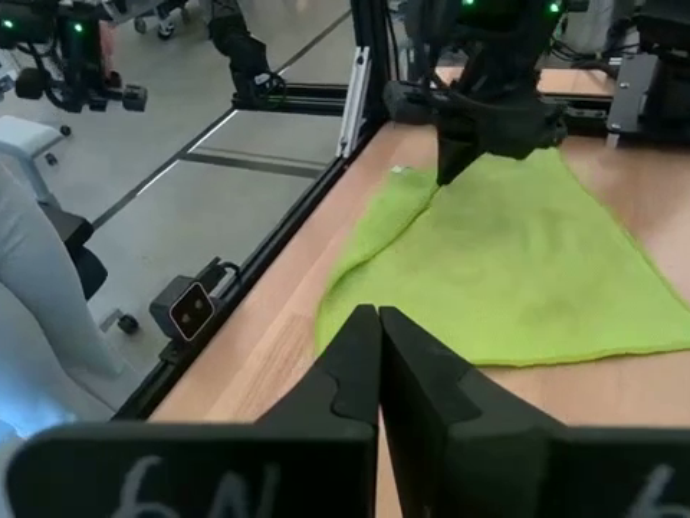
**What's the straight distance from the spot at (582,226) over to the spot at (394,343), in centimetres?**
45.3 cm

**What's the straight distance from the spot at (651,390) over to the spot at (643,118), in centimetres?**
34.8 cm

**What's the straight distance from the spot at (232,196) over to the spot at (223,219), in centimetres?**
17.2 cm

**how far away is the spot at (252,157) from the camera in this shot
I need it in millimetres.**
2494 mm

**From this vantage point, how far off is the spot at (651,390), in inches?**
13.4 in

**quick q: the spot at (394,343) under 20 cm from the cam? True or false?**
True

